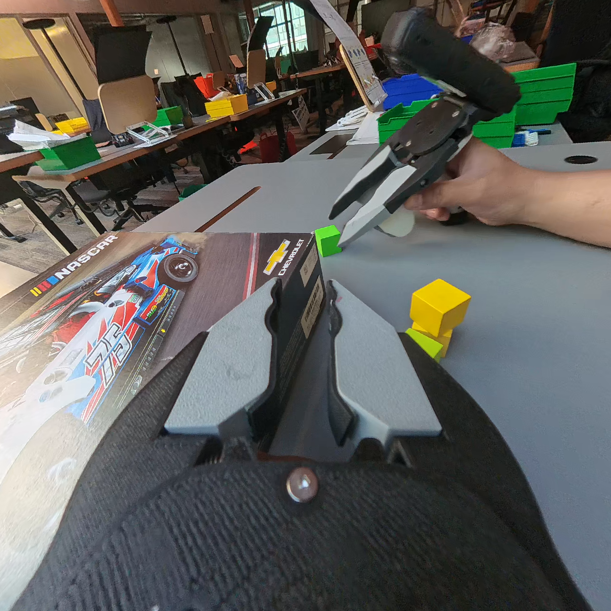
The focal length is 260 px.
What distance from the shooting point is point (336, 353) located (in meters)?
0.085

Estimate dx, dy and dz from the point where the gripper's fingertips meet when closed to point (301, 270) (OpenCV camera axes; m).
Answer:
(-0.003, -0.011, 0.039)

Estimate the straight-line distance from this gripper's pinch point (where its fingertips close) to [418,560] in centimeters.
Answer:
12.6

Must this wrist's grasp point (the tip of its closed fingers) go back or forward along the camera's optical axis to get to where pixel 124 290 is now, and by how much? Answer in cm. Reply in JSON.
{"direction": "forward", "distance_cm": 5.6}

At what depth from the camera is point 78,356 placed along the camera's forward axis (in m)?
0.164

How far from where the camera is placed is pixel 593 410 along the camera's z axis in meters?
0.150

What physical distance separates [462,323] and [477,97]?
189mm

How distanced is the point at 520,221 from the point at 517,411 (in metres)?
0.213

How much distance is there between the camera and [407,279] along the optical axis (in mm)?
261

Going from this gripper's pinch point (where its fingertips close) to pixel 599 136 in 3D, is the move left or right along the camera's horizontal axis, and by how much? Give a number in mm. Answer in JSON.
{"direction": "right", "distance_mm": 1528}

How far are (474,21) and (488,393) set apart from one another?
4.159m

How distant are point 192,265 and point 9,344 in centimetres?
13.6

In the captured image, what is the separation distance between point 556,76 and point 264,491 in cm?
113.6

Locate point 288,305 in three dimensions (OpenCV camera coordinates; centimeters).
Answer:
(-1.2, 0.0, 17.5)

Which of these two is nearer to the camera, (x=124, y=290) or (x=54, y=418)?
(x=54, y=418)

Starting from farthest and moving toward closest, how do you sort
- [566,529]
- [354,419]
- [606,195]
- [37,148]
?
[37,148] → [606,195] → [566,529] → [354,419]

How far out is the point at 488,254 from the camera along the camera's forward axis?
0.872ft

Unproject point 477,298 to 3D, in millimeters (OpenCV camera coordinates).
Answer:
(152, -7, 226)

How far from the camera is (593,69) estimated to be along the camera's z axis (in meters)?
1.259

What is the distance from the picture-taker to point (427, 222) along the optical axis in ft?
1.080

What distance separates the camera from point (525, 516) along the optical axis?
0.049 m

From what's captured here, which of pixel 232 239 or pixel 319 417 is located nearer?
pixel 319 417

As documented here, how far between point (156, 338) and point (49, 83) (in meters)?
7.618

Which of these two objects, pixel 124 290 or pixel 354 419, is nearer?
pixel 354 419

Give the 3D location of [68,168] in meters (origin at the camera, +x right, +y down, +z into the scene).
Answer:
(-1.191, -0.689, 1.290)

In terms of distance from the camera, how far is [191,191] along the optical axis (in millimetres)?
2274

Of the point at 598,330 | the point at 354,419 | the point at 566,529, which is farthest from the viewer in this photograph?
the point at 598,330
